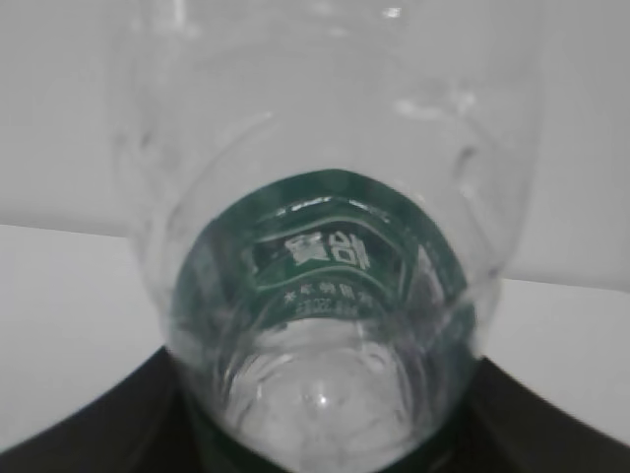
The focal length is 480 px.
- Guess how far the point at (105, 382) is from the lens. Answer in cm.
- 31.0 centimetres.
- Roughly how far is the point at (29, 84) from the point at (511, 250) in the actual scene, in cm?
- 45.6 centimetres.
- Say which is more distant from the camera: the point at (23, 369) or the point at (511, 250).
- The point at (511, 250).
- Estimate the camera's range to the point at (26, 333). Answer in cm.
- 34.1 centimetres.
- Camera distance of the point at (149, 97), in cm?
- 41.1 centimetres.
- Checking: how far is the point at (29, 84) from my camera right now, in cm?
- 41.7 centimetres.
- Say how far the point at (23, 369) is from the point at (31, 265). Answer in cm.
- 12.1 centimetres.
